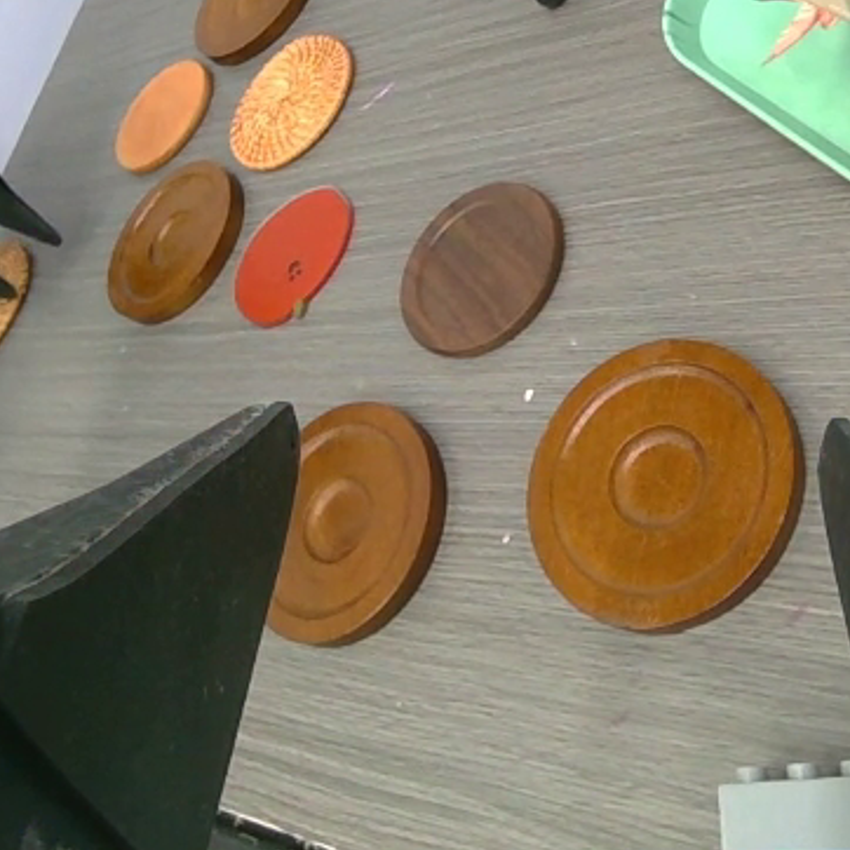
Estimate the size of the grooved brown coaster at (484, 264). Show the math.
Physical size ≈ 8.7 cm
Edge pixels: (441, 352), (524, 186)
Size in pixels = sqrt((524 - 441)^2 + (352 - 186)^2) = 186 px
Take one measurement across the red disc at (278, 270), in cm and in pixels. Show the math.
Physical size ≈ 8.5 cm
Edge pixels: (242, 310), (346, 198)
Size in pixels = sqrt((346 - 242)^2 + (310 - 198)^2) = 153 px
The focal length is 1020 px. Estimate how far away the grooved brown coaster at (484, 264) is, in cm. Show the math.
Distance from the camera = focal length * physical size / size in pixels = 1020 * 8.7 / 186 = 47.7 cm
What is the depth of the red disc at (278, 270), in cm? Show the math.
Distance from the camera = focal length * physical size / size in pixels = 1020 * 8.5 / 153 = 56.7 cm
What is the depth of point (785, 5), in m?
0.446
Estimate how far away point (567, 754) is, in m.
0.358
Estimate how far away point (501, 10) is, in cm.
55.9
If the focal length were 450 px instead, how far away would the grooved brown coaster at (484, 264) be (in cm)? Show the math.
Distance from the camera = focal length * physical size / size in pixels = 450 * 8.7 / 186 = 21.0 cm
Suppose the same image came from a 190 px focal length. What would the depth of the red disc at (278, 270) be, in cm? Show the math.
Distance from the camera = focal length * physical size / size in pixels = 190 * 8.5 / 153 = 10.6 cm
